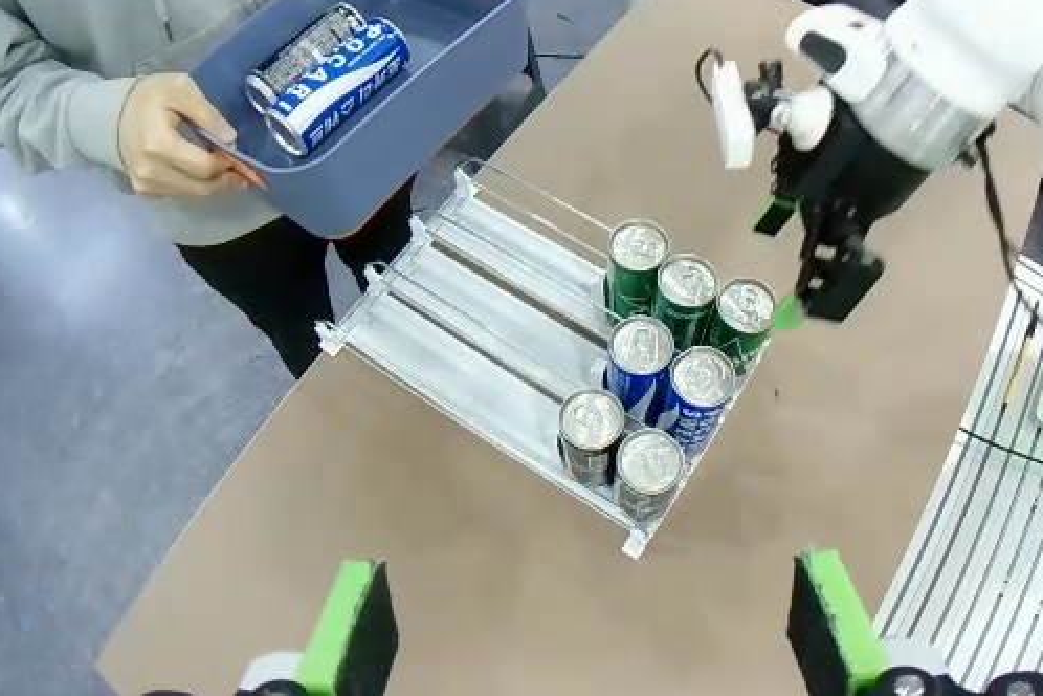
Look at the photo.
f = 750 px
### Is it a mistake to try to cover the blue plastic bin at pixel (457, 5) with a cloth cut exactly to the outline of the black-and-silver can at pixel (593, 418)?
yes

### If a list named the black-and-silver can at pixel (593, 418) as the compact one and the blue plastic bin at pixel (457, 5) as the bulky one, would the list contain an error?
no

